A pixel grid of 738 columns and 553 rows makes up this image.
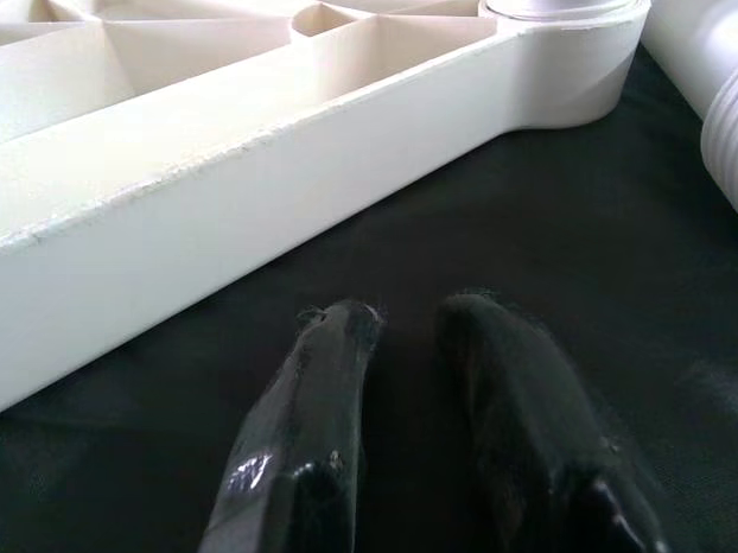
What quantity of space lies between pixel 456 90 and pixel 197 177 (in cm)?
8.1

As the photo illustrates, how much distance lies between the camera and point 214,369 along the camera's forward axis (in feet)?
0.356

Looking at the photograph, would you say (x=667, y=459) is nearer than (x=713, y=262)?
Yes

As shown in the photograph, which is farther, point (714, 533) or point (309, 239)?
point (309, 239)

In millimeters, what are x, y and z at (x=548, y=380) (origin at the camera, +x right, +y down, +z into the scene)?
(24, 14, 63)

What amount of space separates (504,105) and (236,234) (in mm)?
100

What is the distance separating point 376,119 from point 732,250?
9.7 cm

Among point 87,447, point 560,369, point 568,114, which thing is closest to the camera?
point 560,369

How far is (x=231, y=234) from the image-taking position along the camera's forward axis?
4.49 inches

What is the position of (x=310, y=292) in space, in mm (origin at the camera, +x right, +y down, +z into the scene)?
(-15, 4, 123)

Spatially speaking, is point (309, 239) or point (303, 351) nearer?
point (303, 351)

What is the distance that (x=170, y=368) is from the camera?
0.110 m

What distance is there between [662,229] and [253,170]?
0.357ft

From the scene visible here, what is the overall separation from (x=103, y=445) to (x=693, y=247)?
147mm

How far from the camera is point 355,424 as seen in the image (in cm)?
6.2

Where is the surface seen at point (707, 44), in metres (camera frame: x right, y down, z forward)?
(0.107, -0.074, 0.150)

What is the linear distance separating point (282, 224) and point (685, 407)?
97 mm

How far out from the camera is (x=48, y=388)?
108 mm

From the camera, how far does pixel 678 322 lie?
10.7cm

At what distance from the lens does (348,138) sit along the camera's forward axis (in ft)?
0.395

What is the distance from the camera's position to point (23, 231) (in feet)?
0.279

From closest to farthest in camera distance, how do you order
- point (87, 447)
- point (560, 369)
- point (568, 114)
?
1. point (560, 369)
2. point (87, 447)
3. point (568, 114)

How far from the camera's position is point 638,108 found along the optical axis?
0.598 feet
